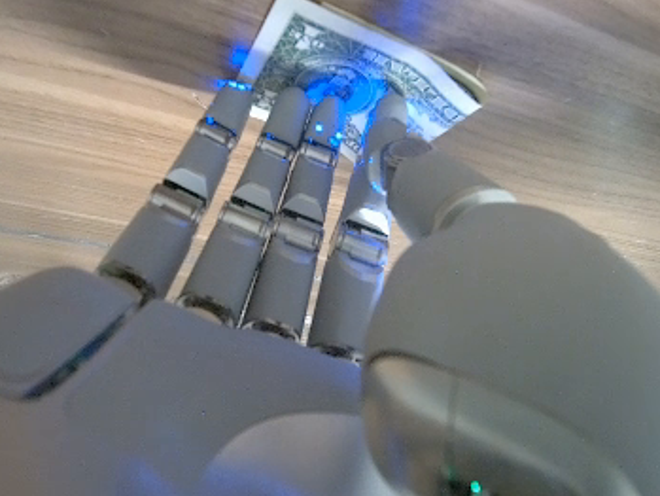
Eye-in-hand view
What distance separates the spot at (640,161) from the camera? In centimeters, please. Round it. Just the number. 19
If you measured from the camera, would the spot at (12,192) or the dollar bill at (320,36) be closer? dollar bill at (320,36)
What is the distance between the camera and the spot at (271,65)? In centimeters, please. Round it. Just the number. 13
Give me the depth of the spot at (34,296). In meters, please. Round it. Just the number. 0.07
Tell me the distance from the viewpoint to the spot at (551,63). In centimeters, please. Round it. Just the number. 14
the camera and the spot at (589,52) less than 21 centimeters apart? Yes
